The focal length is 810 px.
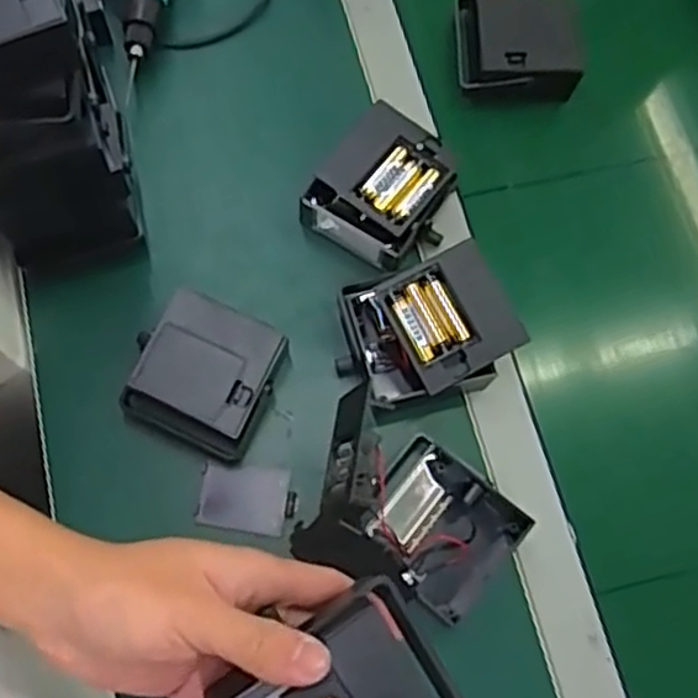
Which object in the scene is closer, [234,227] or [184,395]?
[184,395]

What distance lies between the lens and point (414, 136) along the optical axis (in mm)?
596

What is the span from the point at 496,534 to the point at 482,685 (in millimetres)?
97

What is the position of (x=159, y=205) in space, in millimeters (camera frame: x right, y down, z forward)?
(-149, -113, 626)

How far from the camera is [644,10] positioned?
93.9 cm

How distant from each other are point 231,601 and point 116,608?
1.78 inches

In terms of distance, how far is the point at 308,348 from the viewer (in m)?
0.603

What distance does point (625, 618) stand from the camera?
0.788 metres

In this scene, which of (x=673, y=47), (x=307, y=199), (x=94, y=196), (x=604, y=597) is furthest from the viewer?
(x=673, y=47)

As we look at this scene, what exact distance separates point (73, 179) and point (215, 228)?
0.133 meters

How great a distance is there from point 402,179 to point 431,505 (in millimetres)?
230

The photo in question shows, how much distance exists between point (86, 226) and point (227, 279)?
113 millimetres

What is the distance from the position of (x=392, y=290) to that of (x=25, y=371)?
0.280 m

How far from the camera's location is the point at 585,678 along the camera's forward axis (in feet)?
1.796

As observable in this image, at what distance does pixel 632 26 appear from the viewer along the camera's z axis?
3.129ft

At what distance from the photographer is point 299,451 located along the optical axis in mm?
570

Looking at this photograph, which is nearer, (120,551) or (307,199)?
(120,551)

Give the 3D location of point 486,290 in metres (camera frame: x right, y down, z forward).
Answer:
(0.093, -0.040, 0.560)

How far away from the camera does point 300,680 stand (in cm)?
31.3

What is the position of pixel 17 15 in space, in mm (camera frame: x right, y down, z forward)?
(-161, -163, 379)

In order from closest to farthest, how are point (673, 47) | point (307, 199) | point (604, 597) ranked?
point (307, 199), point (604, 597), point (673, 47)

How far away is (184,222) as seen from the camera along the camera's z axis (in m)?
0.625

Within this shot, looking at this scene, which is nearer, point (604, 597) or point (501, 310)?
point (501, 310)
